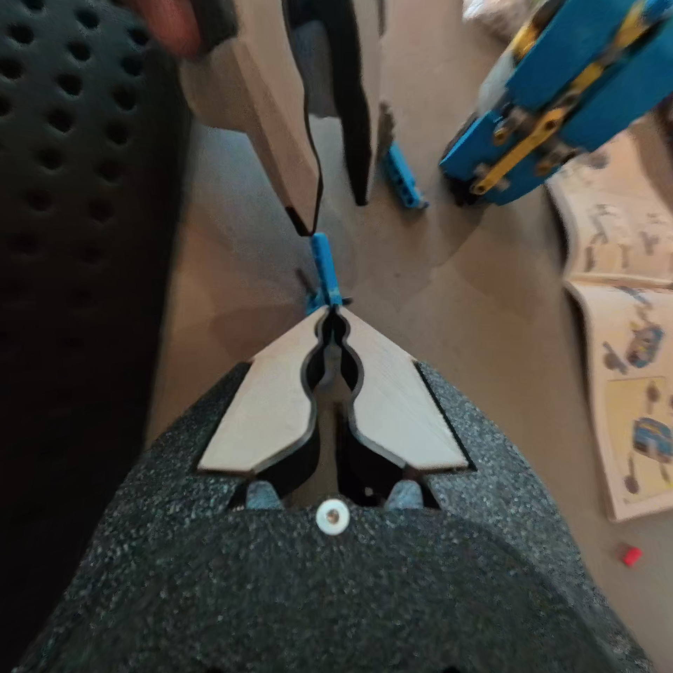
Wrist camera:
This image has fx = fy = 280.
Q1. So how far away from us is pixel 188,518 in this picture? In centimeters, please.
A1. Estimated at 5.5 centimeters.

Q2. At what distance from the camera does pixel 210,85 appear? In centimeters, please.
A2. Looks like 10.7 centimeters.

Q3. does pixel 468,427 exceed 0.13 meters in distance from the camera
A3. No.

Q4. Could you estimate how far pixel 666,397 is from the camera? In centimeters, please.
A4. Around 23.8 centimeters.

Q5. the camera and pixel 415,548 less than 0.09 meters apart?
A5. Yes.

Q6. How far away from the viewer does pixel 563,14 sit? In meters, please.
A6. Estimated at 0.124 meters.

